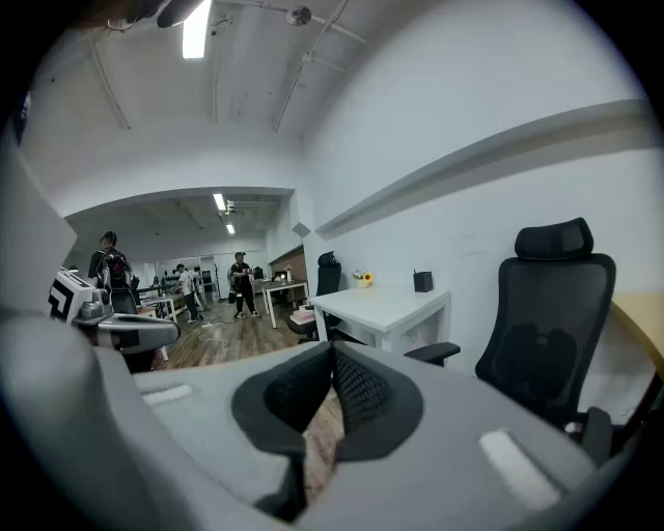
camera depth of pixel (x=280, y=182) - 1.95 m
pixel (x=354, y=140) or pixel (x=315, y=244) farther away - pixel (x=315, y=244)
pixel (x=243, y=186) depth value - 1.72 m
depth reading for pixel (x=395, y=290) - 1.06 m
pixel (x=243, y=186) → pixel (x=226, y=327) length - 2.77 m
pixel (x=395, y=290) → pixel (x=354, y=140) length - 1.30 m
pixel (x=226, y=327)-pixel (x=309, y=272) closer to camera - pixel (x=309, y=272)
